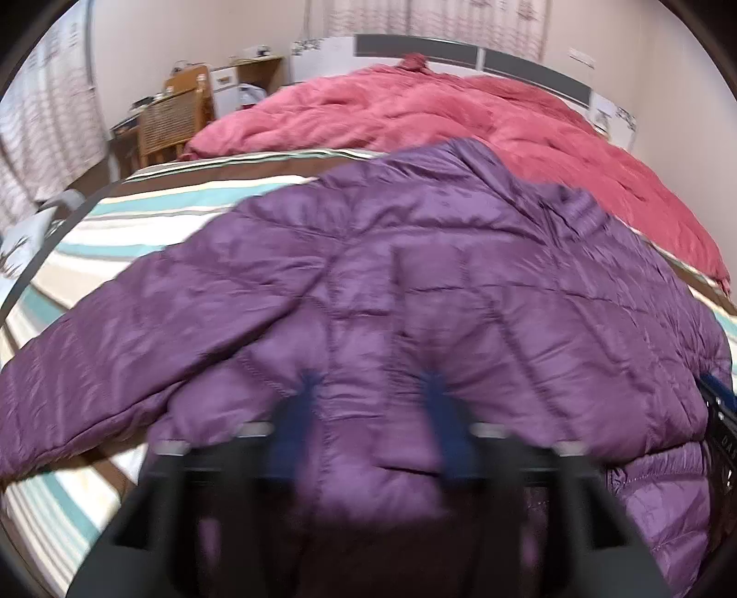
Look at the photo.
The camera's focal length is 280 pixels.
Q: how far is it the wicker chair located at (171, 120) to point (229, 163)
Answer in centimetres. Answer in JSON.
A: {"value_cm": 111.5}
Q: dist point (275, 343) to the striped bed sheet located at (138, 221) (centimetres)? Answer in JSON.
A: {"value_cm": 25.6}
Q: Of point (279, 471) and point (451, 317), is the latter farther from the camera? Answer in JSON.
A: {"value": true}
